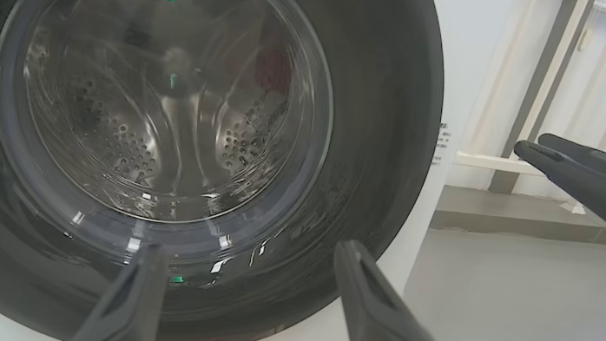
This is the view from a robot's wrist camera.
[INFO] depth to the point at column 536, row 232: 1658 mm
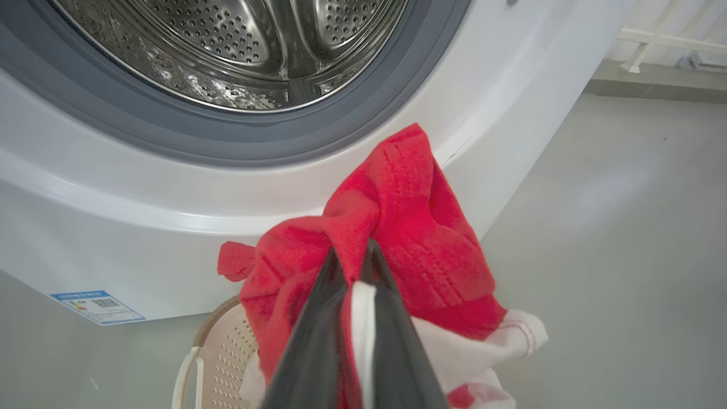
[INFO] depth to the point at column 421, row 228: 113 mm
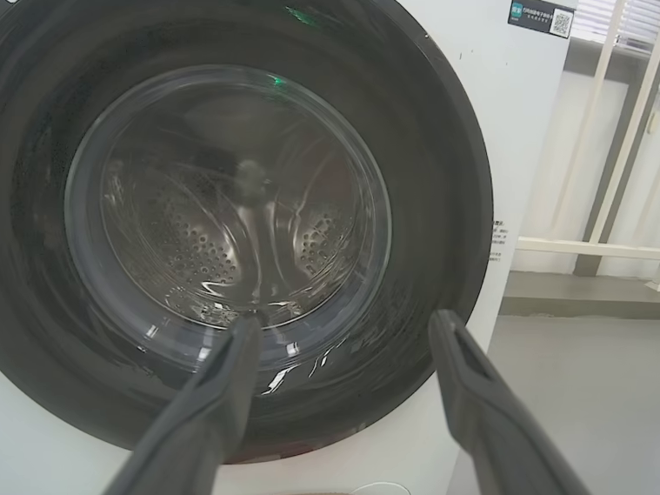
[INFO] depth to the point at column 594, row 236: 1640 mm
